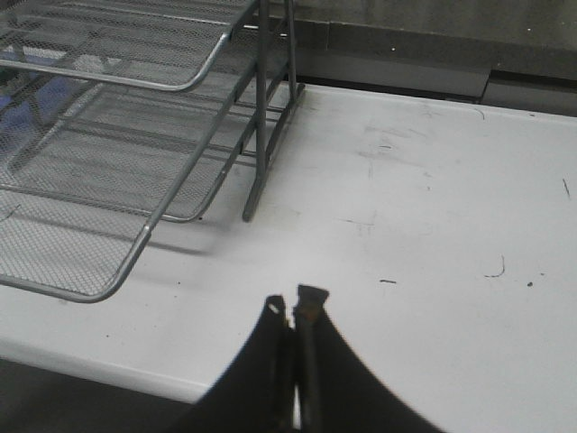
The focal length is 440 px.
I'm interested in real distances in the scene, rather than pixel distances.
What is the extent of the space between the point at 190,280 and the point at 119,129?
249 millimetres

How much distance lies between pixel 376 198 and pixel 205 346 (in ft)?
0.803

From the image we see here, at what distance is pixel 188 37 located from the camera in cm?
40.4

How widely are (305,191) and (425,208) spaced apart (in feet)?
0.435

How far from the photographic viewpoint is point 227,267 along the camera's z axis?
1.374 feet

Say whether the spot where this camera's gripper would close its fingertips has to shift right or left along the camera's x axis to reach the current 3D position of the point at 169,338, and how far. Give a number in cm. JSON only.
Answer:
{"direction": "left", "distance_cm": 9.8}

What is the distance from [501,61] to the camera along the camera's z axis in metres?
0.578

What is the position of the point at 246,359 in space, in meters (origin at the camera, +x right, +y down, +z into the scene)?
(-0.007, 0.028, 0.081)

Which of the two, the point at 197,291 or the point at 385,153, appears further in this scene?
the point at 385,153

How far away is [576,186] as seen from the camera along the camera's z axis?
1.688 feet

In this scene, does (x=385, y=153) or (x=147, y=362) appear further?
(x=385, y=153)

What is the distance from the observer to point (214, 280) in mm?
407

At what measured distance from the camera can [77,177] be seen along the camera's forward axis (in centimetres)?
49.7

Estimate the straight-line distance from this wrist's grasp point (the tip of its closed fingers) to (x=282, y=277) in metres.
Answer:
0.298

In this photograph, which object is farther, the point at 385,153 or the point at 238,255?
the point at 385,153

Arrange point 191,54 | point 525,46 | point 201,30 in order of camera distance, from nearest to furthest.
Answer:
point 191,54 → point 201,30 → point 525,46

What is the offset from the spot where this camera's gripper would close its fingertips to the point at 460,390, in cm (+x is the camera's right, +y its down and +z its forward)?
(12.9, 10.7, 22.3)

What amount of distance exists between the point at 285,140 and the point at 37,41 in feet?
0.932

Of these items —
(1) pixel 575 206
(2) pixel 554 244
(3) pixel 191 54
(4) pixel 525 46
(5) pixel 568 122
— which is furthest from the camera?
(5) pixel 568 122

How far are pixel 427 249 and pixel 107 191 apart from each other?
341mm

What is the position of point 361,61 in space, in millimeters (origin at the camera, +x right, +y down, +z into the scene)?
(107, -203, 628)

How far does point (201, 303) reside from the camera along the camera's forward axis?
1.278 ft

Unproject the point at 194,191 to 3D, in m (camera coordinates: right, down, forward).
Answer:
(-0.089, -0.014, 0.434)

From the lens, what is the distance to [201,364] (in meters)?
0.349

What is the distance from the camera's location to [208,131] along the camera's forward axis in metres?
0.365

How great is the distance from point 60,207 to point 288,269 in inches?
9.88

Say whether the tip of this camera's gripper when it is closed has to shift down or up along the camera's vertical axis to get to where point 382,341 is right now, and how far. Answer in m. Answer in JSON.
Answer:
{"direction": "down", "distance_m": 0.079}
